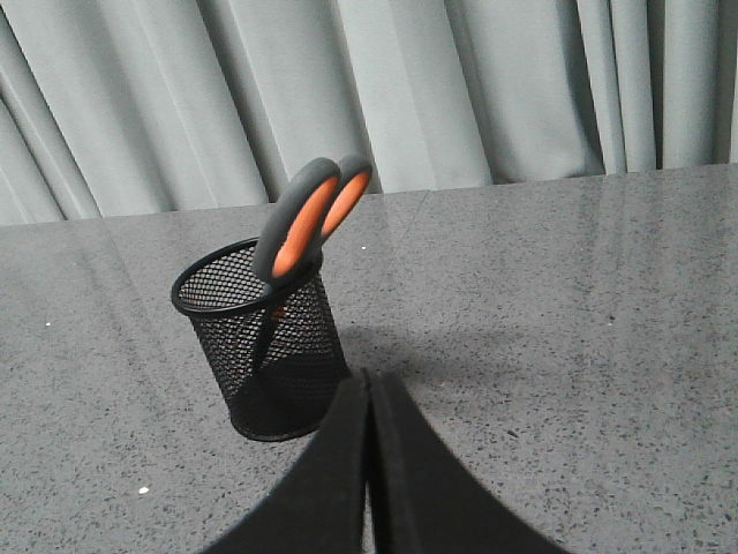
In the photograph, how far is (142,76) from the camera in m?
0.71

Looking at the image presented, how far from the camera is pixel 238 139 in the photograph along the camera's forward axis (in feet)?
2.31

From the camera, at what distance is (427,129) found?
61.6 cm

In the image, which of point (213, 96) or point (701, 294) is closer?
point (701, 294)

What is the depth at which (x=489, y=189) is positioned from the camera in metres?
0.61

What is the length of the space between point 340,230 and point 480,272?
189 mm

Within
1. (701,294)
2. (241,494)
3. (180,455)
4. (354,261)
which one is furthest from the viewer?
(354,261)

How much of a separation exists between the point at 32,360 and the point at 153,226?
10.98 inches

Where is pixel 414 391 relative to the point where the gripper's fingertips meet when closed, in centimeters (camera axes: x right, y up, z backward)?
(2.5, -4.7, -23.5)

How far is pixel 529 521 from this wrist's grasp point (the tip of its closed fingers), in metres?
0.18

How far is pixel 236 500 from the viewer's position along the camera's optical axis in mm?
306

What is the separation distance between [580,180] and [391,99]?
0.22m

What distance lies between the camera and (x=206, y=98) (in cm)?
67.3

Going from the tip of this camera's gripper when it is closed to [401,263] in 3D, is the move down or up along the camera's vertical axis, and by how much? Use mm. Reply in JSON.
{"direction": "up", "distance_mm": 33}

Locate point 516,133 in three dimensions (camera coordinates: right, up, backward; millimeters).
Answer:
(160, 148, -636)

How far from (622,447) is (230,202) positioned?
0.58 meters

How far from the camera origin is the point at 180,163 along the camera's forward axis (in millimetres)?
759

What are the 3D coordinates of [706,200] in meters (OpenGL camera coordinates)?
(0.284, 0.055, -0.486)

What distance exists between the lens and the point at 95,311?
55.3 cm

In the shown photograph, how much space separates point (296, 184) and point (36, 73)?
25.22 inches

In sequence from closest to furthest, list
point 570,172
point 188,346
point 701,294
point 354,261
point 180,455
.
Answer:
point 180,455 → point 701,294 → point 188,346 → point 354,261 → point 570,172

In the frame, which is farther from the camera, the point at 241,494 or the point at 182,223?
the point at 182,223

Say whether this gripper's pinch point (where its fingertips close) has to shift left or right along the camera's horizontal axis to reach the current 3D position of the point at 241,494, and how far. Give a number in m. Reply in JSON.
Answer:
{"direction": "left", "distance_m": 0.072}

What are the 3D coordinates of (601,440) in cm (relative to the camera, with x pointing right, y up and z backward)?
(11.6, -8.9, -28.9)

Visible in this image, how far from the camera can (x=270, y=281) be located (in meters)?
0.28

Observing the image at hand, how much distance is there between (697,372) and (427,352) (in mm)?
158

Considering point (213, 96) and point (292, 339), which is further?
point (213, 96)
